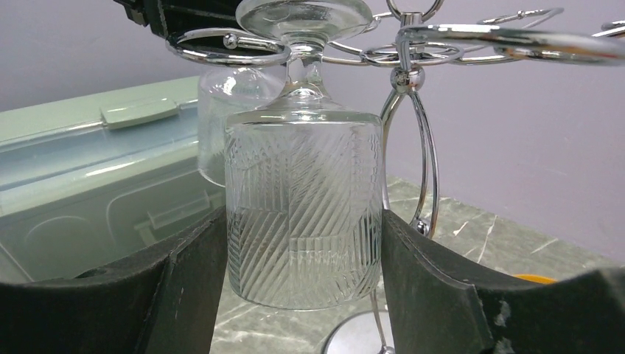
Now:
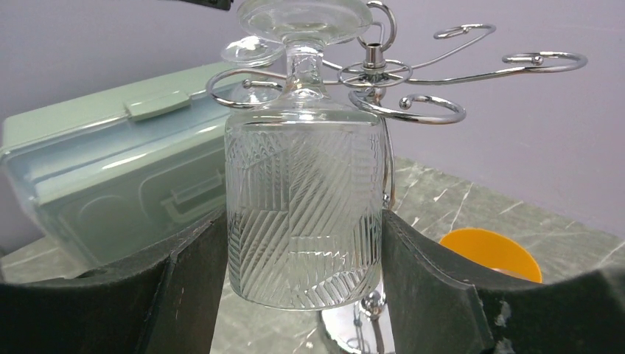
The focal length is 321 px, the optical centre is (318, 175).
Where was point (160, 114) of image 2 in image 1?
[141, 123]
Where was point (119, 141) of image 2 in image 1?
[89, 152]
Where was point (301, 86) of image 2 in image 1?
moved
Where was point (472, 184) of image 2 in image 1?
[495, 217]
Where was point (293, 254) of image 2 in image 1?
moved
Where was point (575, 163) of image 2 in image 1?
out of view
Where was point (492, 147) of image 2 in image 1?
[520, 175]
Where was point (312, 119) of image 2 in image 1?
moved
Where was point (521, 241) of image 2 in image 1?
hidden
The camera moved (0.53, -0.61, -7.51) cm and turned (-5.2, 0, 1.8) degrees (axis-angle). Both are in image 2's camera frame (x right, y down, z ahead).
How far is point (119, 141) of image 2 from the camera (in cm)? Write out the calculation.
Same point in image 1: (89, 152)
Lens distortion: small
Corrected for the turn = (89, 152) rotated by (5.2, 0, -1.8) degrees = (86, 130)
Shift in x = 86 - 119 = -33 px
Pixels from centre = 86 - 318 = -232 px
Depth = (focal length × move right - pixels from centre × move ahead) / shift = (321 × 0.53 - (-232) × (-7.51)) / (-33) = (170.13 - 1742.32) / (-33) = -1572.19 / (-33) = 47.6 cm
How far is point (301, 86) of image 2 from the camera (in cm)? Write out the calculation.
Same point in image 1: it moved, so can't triangulate
Depth by eye ≈ 12.2 cm
